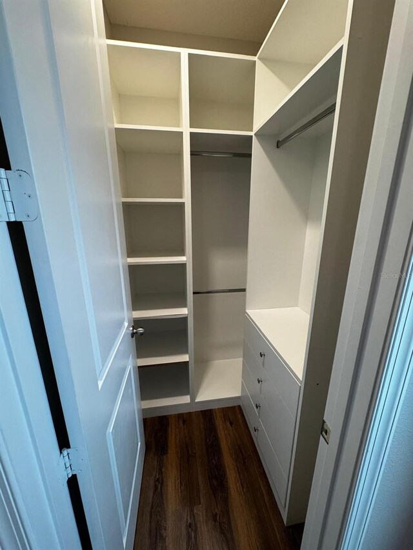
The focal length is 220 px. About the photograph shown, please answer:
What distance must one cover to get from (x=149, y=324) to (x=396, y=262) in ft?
6.12

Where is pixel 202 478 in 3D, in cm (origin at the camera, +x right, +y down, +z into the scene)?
(-3, 128, 140)

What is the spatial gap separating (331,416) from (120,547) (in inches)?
39.5

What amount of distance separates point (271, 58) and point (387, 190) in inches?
55.8

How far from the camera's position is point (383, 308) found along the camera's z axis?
447 mm

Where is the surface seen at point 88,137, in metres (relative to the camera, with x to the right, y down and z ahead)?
(-0.37, -0.43, 0.69)

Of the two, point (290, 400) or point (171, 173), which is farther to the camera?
point (171, 173)

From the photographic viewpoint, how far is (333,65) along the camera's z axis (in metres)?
0.81

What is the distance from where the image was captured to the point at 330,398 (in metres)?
0.62

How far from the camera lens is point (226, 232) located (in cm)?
198

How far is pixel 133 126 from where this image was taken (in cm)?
128

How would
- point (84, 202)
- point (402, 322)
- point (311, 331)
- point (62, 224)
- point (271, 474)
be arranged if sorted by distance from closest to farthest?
point (402, 322)
point (62, 224)
point (84, 202)
point (311, 331)
point (271, 474)

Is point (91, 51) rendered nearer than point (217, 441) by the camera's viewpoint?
Yes

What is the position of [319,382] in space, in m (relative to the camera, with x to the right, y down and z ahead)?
(0.50, 0.48, 0.98)

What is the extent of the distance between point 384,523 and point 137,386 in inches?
46.4

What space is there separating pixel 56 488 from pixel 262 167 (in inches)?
66.6

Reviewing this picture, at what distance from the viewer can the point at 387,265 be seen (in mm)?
439

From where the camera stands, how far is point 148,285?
195 centimetres

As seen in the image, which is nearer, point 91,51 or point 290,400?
point 91,51

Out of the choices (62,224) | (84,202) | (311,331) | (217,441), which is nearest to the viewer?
(62,224)

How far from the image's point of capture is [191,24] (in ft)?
4.64

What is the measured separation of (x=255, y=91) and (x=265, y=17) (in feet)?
1.61

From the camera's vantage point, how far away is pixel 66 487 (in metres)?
0.59
